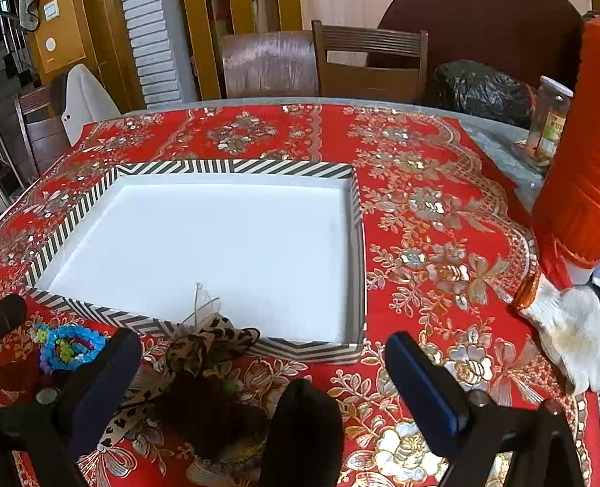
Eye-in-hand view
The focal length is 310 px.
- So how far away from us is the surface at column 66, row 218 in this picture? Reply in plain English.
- It's roughly 285 mm from the lens.
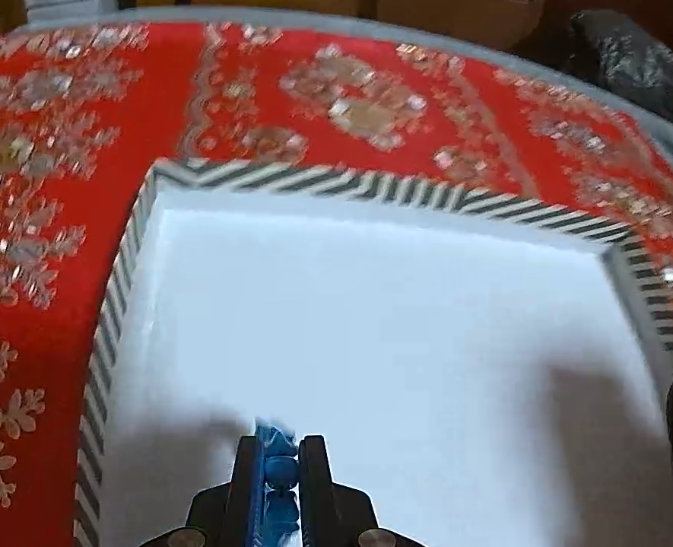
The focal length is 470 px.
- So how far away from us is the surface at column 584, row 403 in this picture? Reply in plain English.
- It's roughly 235 mm from the lens.
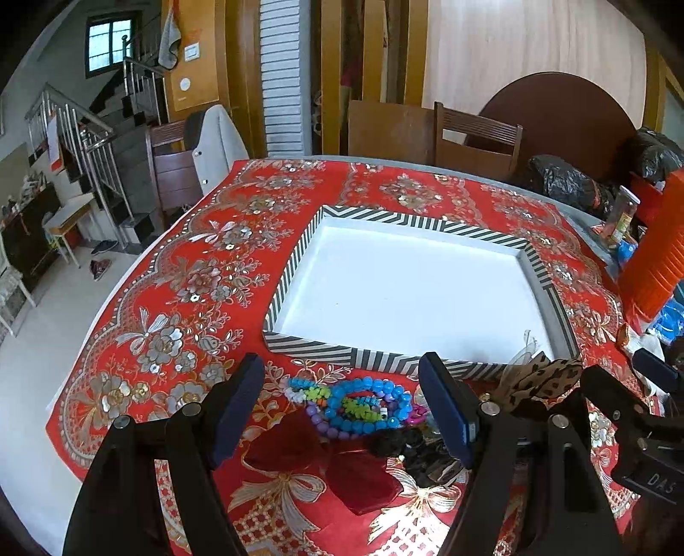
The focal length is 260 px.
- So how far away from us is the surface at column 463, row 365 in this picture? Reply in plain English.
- It's roughly 197 mm from the lens.
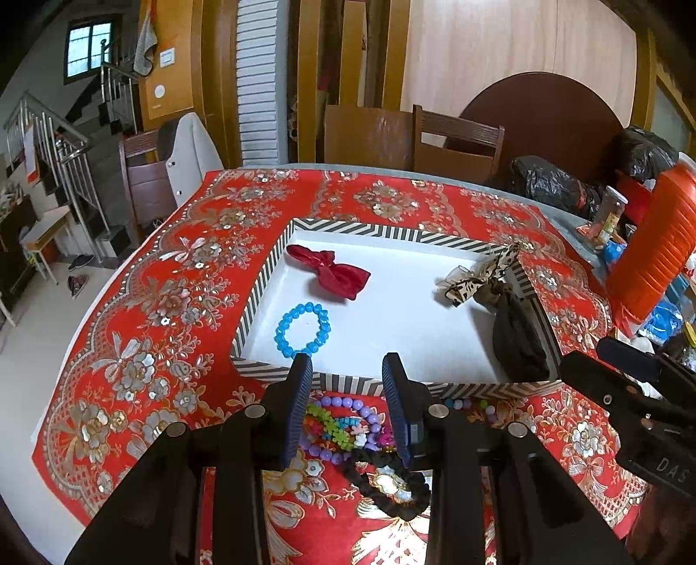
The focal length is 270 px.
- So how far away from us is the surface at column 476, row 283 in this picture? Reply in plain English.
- It's roughly 311 mm from the lens.
